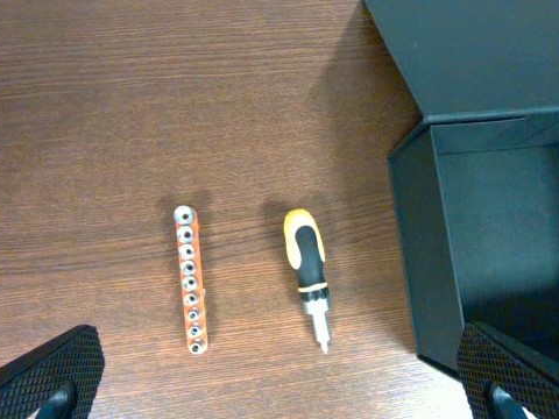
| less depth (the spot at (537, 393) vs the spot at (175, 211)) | spot at (537, 393) |
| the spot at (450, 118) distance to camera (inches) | 11 |
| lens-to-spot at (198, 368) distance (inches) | 12 |
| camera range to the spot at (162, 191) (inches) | 13 |
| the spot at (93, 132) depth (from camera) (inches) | 13 |
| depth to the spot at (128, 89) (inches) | 14 |
